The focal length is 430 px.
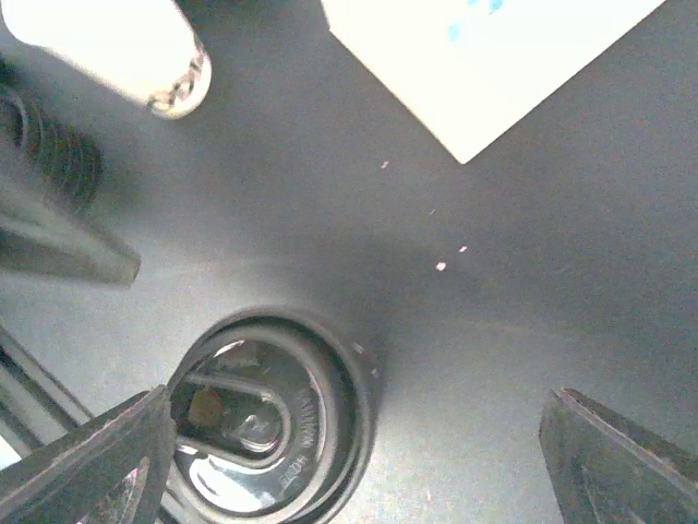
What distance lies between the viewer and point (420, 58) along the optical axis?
0.985ft

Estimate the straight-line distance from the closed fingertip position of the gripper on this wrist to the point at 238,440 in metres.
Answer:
0.082

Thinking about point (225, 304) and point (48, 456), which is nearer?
point (48, 456)

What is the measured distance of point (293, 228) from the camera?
11.91 inches

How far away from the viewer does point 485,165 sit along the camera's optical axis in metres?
0.278

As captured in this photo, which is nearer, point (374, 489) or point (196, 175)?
point (374, 489)

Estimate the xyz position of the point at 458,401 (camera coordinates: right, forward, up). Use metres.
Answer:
(0.069, 0.256, -0.083)

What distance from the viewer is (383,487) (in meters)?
0.257

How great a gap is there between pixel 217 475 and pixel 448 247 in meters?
0.186

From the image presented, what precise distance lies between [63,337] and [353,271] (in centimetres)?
23.8

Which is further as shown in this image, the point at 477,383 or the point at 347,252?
the point at 347,252

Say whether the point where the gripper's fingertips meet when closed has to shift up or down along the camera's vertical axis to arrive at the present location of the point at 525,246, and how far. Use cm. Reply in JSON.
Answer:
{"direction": "up", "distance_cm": 4.4}

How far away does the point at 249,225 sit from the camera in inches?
12.26

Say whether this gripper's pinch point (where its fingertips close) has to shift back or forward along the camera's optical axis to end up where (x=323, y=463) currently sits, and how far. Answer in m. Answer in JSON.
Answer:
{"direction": "forward", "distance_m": 0.052}

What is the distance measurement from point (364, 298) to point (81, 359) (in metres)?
0.226

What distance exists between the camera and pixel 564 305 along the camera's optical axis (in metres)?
0.251

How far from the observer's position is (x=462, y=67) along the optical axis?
0.292 meters

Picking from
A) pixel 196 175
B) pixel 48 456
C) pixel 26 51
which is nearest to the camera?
pixel 48 456

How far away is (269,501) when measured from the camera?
0.495 feet

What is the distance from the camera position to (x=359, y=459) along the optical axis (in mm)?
156

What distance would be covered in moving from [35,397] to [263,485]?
276mm

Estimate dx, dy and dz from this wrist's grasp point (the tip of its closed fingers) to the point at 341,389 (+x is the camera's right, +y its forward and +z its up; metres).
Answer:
(-0.004, 0.059, -0.012)

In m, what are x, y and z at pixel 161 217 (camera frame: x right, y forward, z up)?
(-0.142, 0.331, 0.035)

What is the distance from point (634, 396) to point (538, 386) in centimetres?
5.0

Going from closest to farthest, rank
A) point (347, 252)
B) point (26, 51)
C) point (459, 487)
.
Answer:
point (459, 487)
point (347, 252)
point (26, 51)

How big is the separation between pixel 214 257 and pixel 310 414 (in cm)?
19.1

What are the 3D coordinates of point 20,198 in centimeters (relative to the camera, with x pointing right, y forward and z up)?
(-11.2, 14.5, 2.2)
